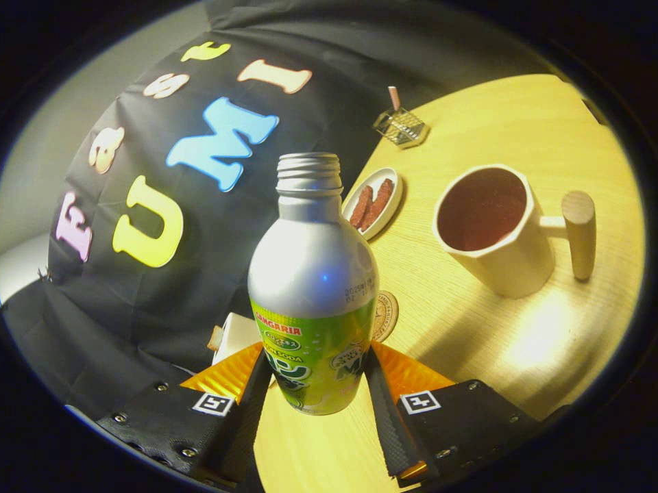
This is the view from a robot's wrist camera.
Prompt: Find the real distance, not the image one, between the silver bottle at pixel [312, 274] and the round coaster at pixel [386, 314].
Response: 0.256 m

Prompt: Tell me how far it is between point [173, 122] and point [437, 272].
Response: 0.969 m

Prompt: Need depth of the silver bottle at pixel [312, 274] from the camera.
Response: 0.082 m

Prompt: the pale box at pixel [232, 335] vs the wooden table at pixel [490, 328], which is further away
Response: the pale box

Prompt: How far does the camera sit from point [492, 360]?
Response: 0.143 m

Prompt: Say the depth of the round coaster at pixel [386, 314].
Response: 0.301 m

